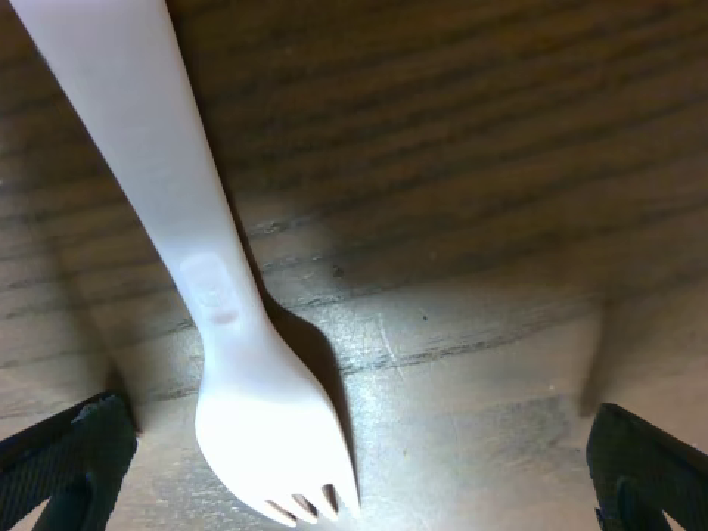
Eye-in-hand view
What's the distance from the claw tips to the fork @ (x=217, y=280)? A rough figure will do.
4 cm.
